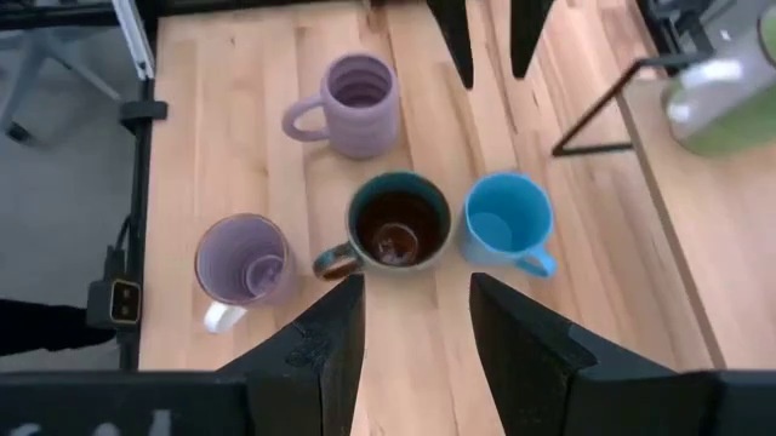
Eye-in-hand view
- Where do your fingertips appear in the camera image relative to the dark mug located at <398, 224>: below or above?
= below
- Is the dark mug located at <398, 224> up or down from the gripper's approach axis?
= down
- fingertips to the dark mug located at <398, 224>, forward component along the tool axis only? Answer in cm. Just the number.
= 33.5
